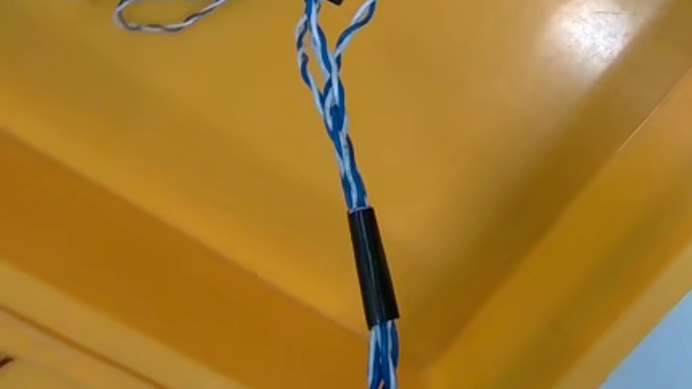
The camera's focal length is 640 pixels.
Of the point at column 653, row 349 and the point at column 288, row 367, the point at column 653, row 349 is lower.
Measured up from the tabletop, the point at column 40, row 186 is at 0.7 inches.
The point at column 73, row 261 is 1.8 inches above the tabletop.
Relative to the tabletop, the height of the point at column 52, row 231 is 1.5 inches.
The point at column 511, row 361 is 1.5 inches above the tabletop.
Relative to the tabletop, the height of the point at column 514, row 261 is 0.0 inches.
